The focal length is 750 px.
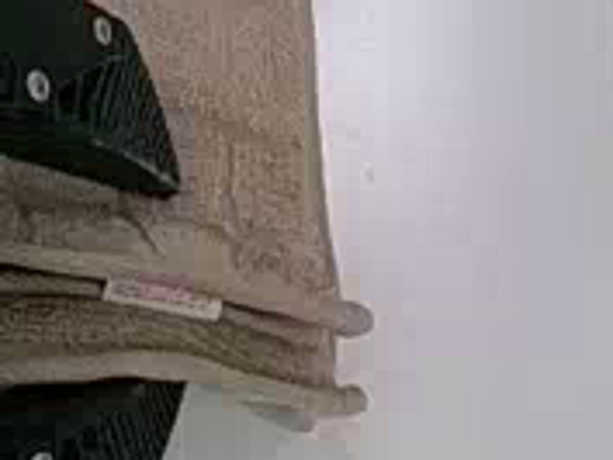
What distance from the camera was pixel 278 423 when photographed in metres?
0.217

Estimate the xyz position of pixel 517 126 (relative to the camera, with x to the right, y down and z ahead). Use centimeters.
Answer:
(9.4, -4.7, 32.8)

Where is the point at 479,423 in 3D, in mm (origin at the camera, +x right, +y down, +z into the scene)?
(62, 70, 261)

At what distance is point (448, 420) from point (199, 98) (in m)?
0.133

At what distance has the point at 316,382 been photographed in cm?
22.4

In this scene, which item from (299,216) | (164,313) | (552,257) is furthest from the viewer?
(552,257)

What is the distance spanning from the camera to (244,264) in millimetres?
223

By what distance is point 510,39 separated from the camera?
1.138 feet

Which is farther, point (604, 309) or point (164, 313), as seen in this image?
point (604, 309)

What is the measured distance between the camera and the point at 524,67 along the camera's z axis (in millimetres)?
346

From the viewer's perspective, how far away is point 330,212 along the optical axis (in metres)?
0.251

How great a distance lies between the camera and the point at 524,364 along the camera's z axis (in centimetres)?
28.3

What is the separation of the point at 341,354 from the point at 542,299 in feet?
0.357

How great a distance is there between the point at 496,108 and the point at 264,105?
123 mm

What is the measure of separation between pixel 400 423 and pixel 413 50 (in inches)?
5.89

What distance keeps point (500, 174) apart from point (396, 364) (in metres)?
0.107

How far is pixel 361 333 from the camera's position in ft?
0.786

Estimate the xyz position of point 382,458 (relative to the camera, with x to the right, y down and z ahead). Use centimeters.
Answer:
(2.4, 7.2, 23.3)

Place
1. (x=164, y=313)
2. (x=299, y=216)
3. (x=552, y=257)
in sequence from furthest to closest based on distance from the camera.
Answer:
(x=552, y=257), (x=299, y=216), (x=164, y=313)

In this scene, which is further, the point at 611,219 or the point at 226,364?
the point at 611,219

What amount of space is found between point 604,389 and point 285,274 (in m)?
0.163

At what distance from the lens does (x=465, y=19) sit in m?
0.331

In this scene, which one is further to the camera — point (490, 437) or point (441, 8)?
point (441, 8)
